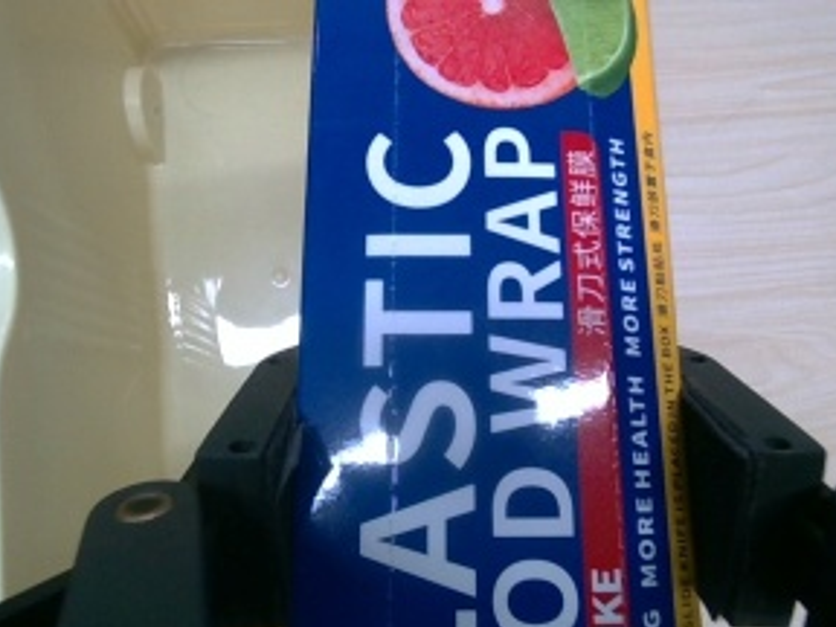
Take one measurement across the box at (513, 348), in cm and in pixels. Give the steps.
Physical span ≈ 5.1 cm
Edge pixels: (303, 348), (677, 348)
Span in the image = 677 - 303 = 374 px
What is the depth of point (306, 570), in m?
0.08
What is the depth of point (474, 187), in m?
0.09
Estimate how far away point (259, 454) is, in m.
0.07
